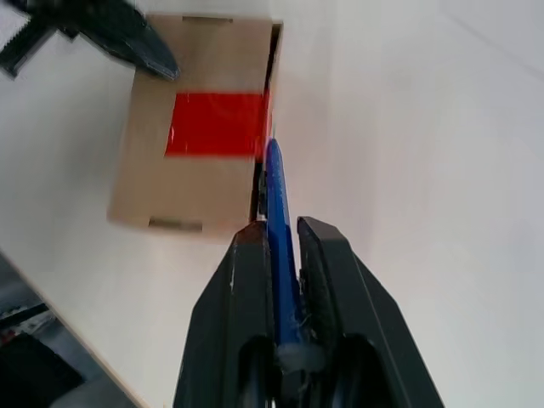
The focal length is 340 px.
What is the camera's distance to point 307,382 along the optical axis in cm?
6.1

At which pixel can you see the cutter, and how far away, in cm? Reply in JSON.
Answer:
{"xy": [278, 198], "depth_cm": 10.0}

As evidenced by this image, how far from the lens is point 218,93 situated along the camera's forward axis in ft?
0.59

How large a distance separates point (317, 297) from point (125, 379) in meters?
0.22

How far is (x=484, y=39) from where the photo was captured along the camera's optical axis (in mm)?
260

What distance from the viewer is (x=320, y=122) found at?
25.1cm

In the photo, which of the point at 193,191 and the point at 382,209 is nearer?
the point at 193,191

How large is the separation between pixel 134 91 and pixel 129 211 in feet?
0.23

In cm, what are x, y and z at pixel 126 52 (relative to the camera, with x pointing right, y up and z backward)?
(-7.1, 7.6, -16.8)

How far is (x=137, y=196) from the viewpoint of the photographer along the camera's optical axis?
17.1 cm

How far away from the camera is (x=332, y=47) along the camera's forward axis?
10.36 inches

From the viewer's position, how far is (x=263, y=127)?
17.2cm

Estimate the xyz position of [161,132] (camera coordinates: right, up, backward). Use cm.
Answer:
(-5.5, 3.8, -17.8)

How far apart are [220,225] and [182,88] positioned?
80 millimetres

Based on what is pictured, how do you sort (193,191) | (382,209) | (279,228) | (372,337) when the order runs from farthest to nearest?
(382,209) > (193,191) > (279,228) > (372,337)

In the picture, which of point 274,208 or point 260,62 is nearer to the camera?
point 274,208

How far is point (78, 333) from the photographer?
23.9 cm
